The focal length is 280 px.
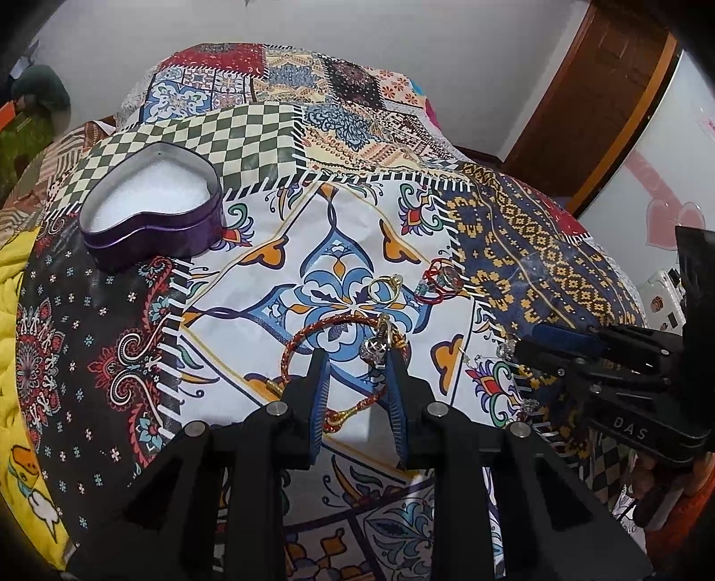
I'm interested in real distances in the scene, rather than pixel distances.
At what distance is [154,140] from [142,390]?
22.4 centimetres

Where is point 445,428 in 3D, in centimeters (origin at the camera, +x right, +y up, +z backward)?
(2.4, -3.9, -6.7)

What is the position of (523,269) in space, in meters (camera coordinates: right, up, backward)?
(0.145, 0.016, -0.211)

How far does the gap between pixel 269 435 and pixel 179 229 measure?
0.396 ft

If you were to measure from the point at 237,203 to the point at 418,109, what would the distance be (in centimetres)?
63.4

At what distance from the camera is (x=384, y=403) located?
4.93 inches

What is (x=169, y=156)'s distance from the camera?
15.2 centimetres

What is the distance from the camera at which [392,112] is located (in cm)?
54.8

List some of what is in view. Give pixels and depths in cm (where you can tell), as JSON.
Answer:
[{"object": "bracelet", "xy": [309, 334]}, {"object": "bed", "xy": [536, 250], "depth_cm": 21.2}]

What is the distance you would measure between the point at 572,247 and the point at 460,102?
1.77 m

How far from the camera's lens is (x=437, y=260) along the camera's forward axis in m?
0.20

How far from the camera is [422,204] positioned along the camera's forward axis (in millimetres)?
213

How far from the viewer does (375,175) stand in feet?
0.66

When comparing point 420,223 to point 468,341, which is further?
point 420,223

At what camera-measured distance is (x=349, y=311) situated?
0.15 meters

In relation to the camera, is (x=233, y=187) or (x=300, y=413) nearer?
(x=300, y=413)

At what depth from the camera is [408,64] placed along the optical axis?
112.5cm

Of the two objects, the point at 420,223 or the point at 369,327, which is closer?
the point at 369,327
